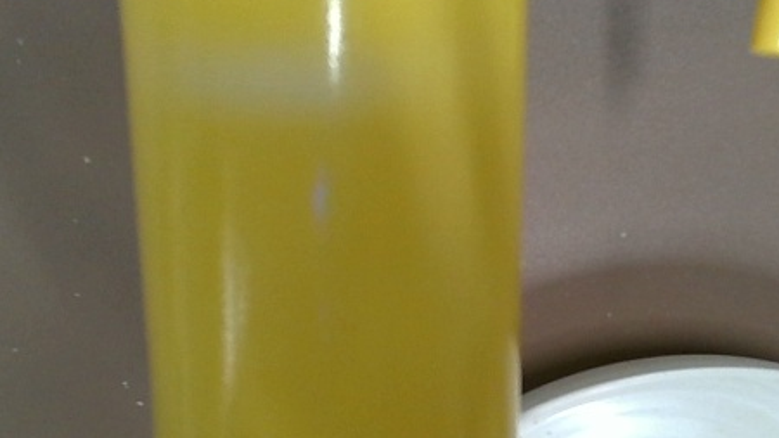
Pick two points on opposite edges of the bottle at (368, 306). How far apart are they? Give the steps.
True size ≈ 4.6 cm
Edge pixels: (146, 306), (518, 306)
Size in the image = 518 - 146 = 372 px
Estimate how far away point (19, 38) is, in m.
0.16
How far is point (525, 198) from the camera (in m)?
0.19
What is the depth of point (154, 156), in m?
0.07
